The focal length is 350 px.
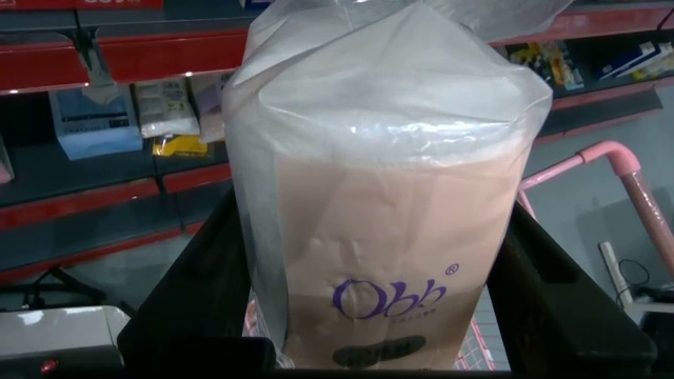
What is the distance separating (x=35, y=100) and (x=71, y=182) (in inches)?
6.09

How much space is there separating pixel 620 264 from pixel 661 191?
21.87 inches

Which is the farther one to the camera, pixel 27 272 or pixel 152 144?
pixel 27 272

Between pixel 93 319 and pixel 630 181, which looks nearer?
pixel 630 181

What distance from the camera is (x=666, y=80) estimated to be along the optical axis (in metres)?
1.194

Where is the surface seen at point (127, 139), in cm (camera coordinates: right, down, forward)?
(-36.9, -9.0, 61.7)

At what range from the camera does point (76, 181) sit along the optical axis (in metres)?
0.603

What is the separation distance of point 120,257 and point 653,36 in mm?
1640

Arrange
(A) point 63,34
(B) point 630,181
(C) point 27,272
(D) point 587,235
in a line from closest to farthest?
1. (A) point 63,34
2. (B) point 630,181
3. (C) point 27,272
4. (D) point 587,235

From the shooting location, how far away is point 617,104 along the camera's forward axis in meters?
1.586

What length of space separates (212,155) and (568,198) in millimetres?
1611

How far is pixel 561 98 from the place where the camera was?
1.026m

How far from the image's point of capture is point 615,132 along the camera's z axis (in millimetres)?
1740

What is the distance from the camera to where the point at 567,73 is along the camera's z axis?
1.038 meters

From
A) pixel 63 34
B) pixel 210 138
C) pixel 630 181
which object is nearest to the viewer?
pixel 63 34

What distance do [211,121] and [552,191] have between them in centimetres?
153.4

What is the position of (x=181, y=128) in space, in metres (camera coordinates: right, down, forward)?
(-0.285, -0.114, 0.644)

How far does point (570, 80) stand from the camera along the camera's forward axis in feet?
3.402

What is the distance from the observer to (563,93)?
3.358ft

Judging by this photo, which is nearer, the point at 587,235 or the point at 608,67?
the point at 608,67

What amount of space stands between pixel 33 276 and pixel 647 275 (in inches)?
97.51

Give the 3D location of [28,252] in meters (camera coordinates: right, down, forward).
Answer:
(-0.768, 0.157, 0.867)

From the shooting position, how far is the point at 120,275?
3.227ft
